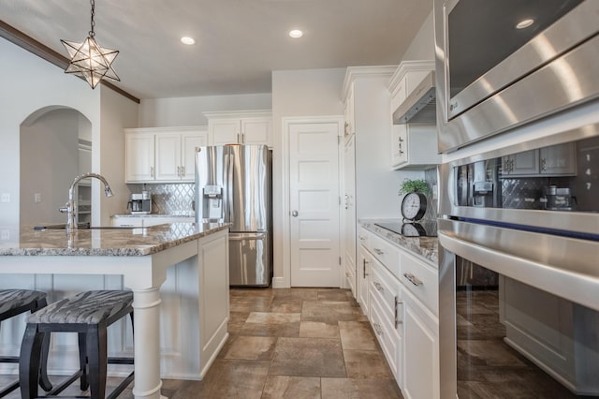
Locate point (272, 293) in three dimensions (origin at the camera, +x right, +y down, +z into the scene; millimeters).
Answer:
(-320, 1127, 3488)

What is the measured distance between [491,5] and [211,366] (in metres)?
2.25

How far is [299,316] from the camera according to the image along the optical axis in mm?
2791

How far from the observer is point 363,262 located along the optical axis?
2.60 metres

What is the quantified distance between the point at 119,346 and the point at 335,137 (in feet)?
9.77

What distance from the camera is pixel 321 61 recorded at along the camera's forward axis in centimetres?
361

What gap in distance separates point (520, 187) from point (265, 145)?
11.2 ft

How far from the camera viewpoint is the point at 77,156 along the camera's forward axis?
4867 mm

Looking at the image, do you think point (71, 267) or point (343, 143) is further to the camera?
point (343, 143)

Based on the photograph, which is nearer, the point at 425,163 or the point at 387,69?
the point at 425,163

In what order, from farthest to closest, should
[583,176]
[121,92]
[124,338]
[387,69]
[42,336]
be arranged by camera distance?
[121,92]
[387,69]
[124,338]
[42,336]
[583,176]

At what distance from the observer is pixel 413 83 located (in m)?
2.33

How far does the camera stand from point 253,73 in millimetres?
3920

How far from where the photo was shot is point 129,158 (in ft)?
15.0

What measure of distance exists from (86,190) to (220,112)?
3148 mm

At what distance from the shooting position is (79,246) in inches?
51.5

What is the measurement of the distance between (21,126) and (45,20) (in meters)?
1.91

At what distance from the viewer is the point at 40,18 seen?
8.98 feet

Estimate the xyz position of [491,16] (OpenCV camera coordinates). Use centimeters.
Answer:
(41, -39, 62)

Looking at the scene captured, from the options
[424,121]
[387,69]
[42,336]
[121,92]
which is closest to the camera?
[42,336]

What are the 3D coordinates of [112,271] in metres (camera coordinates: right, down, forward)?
(-0.82, 0.31, 1.28)

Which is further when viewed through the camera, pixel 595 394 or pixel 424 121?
pixel 424 121

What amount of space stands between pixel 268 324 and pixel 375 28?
9.96 feet
